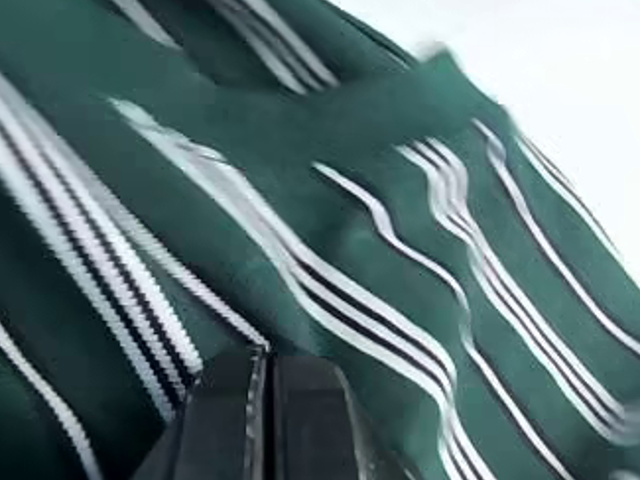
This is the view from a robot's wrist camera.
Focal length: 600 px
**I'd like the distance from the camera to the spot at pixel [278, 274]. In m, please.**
Looks like 0.10 m.

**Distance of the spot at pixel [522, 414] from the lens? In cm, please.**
It's roughly 12 cm from the lens.

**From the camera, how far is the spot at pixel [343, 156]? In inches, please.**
5 in from the camera.

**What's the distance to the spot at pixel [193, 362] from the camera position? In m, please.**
Maybe 0.09 m.

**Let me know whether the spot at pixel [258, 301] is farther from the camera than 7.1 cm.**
yes

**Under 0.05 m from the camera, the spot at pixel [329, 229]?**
no

